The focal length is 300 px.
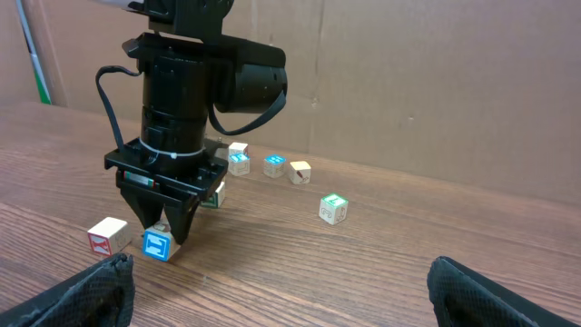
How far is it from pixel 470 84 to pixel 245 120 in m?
0.451

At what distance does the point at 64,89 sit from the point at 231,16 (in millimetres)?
646

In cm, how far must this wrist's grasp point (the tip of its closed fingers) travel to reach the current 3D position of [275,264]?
26.8

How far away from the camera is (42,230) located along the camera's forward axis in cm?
37.4

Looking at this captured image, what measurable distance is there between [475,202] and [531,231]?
88 mm

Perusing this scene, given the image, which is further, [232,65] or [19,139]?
[19,139]

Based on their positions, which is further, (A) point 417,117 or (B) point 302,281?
(A) point 417,117

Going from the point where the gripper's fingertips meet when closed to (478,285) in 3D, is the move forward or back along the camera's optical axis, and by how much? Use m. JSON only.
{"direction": "back", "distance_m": 0.023}

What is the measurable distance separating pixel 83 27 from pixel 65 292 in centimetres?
94.4

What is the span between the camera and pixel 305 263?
0.353 meters

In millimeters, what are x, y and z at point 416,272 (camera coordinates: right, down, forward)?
(155, 132, 352)

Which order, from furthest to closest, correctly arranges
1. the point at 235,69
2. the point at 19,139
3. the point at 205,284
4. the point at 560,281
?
1. the point at 19,139
2. the point at 560,281
3. the point at 205,284
4. the point at 235,69

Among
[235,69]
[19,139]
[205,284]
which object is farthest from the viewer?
[19,139]

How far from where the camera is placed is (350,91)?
0.578 m

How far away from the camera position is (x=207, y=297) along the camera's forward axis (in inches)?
11.86

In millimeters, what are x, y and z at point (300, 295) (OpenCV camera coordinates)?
(14, 141, 311)

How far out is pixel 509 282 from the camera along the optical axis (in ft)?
1.136

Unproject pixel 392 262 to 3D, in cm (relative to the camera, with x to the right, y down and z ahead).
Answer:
(13.1, 12.4, 36.6)

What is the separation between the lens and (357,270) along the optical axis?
1.145ft

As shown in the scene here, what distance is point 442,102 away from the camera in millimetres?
532

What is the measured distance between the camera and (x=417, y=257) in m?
0.376

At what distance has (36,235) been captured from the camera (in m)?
0.364

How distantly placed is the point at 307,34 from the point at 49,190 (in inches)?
20.27

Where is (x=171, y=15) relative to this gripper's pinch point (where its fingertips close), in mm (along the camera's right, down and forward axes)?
(-82, -139, 112)

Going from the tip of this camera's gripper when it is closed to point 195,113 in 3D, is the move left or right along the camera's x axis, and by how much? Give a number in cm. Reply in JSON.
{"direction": "left", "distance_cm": 7.9}

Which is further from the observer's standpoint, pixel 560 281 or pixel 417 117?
pixel 417 117

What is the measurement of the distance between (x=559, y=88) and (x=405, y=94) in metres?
0.232
